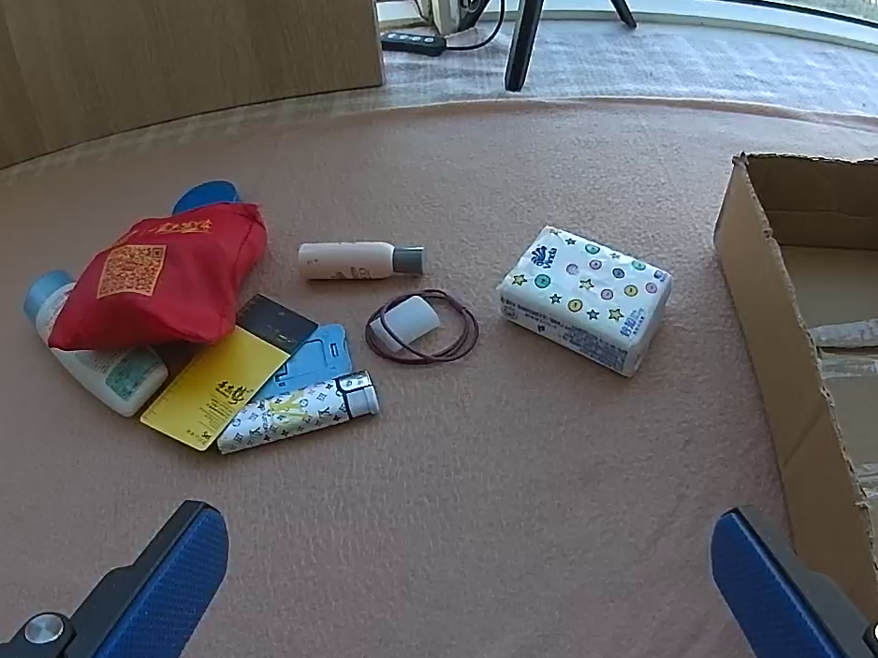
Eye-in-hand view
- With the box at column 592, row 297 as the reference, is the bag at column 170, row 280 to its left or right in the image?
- left
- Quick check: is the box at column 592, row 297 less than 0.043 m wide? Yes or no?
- no
